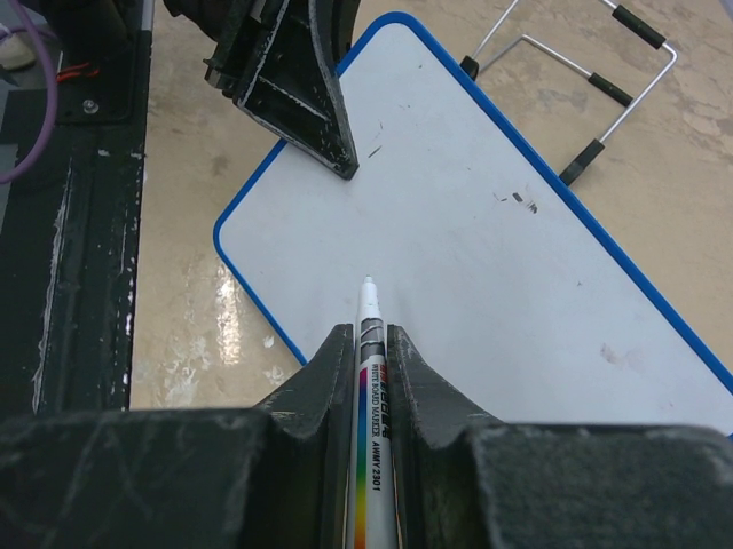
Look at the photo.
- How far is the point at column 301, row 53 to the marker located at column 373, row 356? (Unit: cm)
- 20.4 cm
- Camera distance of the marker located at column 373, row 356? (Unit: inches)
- 5.4 in
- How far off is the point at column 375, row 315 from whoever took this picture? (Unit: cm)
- 16.1 cm
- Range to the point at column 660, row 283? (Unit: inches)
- 16.1 in
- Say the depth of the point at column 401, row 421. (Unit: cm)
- 9.2 cm
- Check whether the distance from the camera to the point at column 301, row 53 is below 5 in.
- nope
